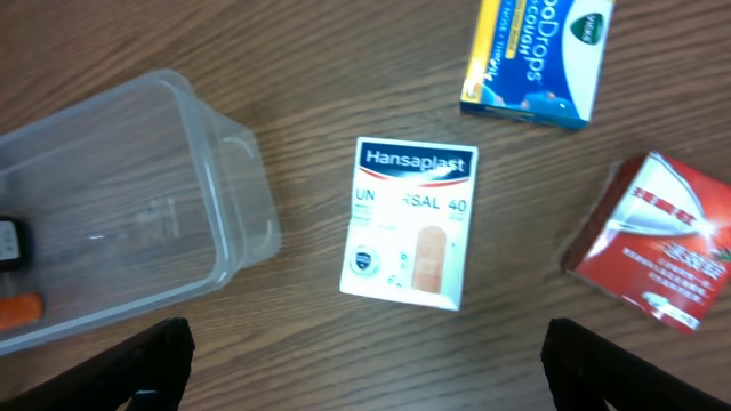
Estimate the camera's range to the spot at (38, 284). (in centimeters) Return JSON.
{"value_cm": 35.1}
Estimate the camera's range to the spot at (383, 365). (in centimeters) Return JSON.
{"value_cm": 28.0}
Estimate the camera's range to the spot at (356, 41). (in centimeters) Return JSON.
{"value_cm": 29.2}
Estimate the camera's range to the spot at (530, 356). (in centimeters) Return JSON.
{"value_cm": 25.8}
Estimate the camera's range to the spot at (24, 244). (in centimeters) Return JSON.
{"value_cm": 34.9}
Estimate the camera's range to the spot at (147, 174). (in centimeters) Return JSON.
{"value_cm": 32.9}
